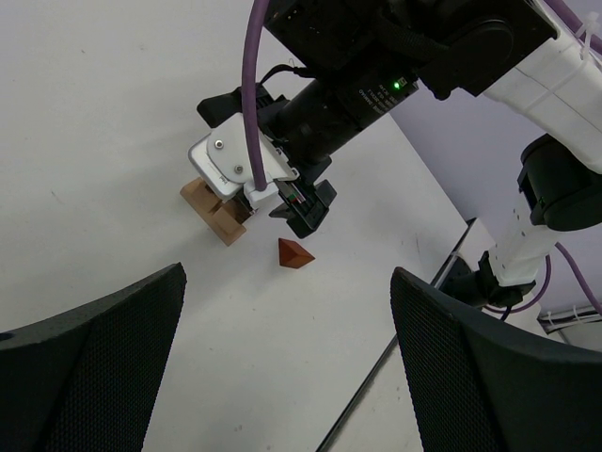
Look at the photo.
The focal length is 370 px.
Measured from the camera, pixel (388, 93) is 0.263m away.
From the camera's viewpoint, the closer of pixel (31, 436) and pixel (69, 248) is pixel (31, 436).
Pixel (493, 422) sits 0.069m from the camera.
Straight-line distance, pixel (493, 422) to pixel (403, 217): 0.676m.
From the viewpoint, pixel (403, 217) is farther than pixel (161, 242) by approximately 0.312m.
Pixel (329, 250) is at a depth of 0.563m.
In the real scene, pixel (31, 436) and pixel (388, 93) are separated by 0.263m, point to point.
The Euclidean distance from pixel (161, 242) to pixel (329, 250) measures 0.253m.
